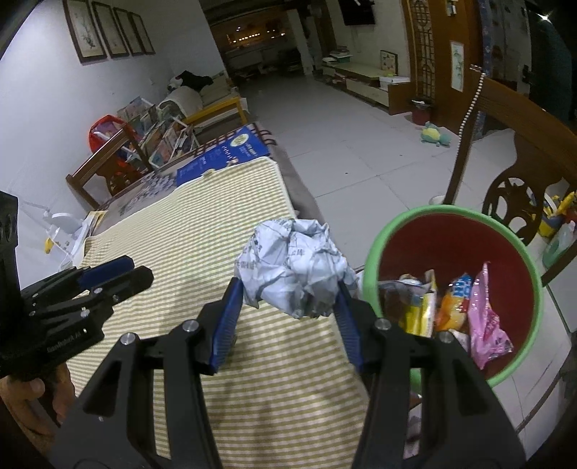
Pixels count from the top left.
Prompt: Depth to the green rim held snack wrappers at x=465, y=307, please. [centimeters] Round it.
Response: about 22 cm

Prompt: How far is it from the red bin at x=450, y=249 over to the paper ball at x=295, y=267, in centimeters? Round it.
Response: about 30 cm

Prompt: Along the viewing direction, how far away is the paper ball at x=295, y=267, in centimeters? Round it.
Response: about 10 cm

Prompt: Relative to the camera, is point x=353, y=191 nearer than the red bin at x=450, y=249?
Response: no

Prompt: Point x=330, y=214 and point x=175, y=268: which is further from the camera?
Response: point x=330, y=214

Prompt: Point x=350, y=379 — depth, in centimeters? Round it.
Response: about 19 cm

